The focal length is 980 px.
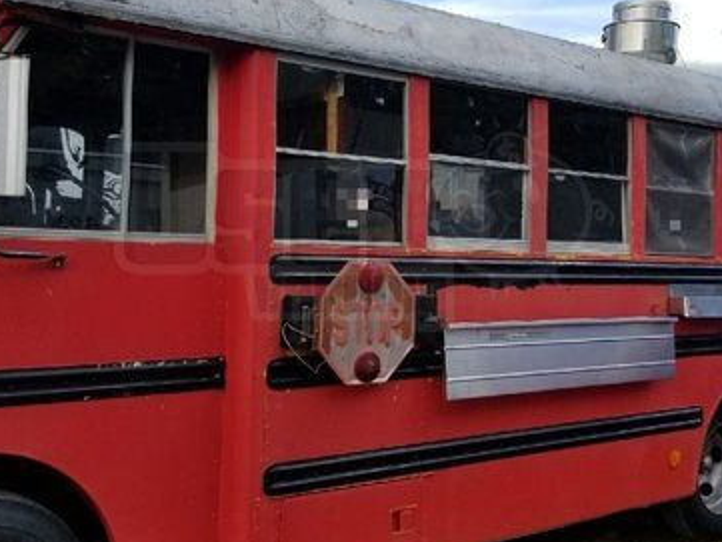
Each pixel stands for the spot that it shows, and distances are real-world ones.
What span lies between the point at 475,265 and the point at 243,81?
1.28 m

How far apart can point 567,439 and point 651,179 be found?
1.41 metres

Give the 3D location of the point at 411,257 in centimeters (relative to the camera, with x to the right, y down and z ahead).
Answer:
(20, -6, 393)

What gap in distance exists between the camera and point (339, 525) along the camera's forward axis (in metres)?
3.70

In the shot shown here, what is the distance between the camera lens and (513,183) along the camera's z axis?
172 inches

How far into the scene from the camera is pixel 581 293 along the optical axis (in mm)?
4555

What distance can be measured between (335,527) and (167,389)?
0.85m

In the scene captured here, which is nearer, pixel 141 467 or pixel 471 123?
pixel 141 467

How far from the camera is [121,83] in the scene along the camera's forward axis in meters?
3.32

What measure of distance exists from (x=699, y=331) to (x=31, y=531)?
355 centimetres

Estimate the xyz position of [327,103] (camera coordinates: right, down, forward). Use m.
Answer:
(-0.13, -0.65, 3.73)

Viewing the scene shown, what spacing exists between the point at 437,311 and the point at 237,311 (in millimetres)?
901

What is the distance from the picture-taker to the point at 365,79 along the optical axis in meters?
3.83

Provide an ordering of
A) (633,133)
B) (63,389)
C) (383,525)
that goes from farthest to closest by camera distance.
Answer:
(633,133), (383,525), (63,389)

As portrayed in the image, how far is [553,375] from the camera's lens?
435 cm

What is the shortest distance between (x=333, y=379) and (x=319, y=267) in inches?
16.7

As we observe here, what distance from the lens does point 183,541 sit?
11.3 feet

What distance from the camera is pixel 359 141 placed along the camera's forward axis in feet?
12.5

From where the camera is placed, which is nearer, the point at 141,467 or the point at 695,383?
the point at 141,467

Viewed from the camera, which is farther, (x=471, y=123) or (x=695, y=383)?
(x=695, y=383)

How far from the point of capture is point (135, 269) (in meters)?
3.32

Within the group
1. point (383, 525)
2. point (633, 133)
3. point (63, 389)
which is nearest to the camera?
point (63, 389)

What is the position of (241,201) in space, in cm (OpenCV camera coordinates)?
(-43, -25, 348)
